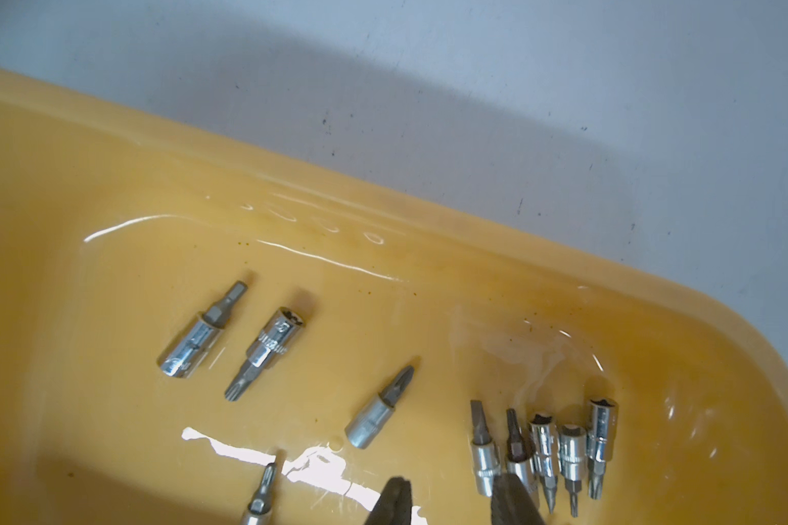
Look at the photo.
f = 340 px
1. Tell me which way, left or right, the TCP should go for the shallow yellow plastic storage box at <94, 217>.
For the shallow yellow plastic storage box at <94, 217>, it's left.
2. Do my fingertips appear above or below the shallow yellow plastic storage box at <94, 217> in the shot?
In the shot, the fingertips are below the shallow yellow plastic storage box at <94, 217>.
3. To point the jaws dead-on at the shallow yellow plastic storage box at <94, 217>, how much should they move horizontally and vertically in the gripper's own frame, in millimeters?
The sideways and vertical offset from the gripper's axis to the shallow yellow plastic storage box at <94, 217> is 125 millimeters to the left and 53 millimeters up.
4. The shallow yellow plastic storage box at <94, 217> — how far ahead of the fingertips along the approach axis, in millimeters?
61 millimeters ahead.
